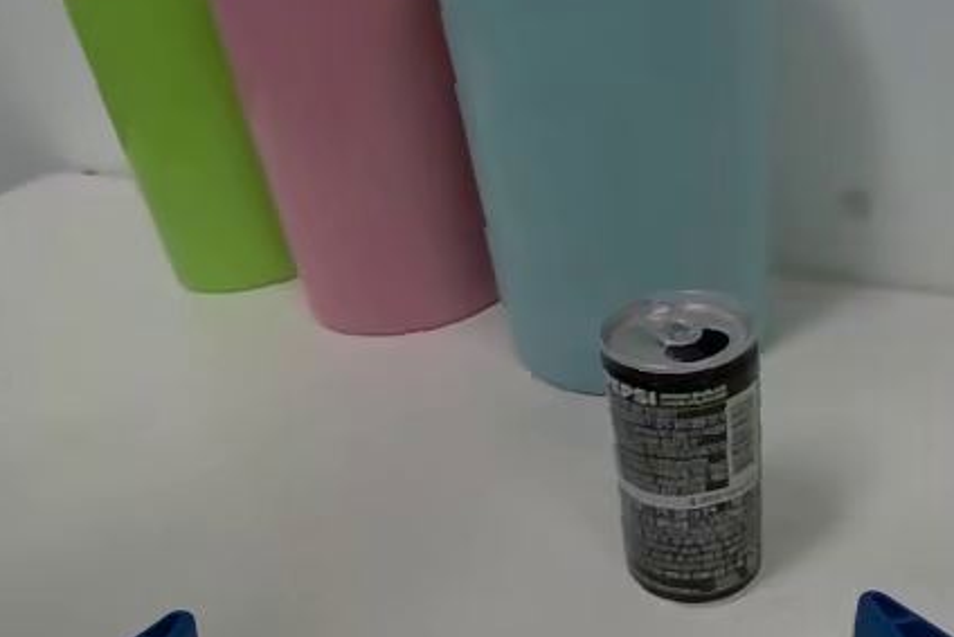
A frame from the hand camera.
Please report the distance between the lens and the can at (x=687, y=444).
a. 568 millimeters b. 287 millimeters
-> b.
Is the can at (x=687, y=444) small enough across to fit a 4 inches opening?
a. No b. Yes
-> b.
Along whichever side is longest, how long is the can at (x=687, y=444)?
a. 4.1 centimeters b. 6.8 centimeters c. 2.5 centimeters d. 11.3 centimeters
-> d.
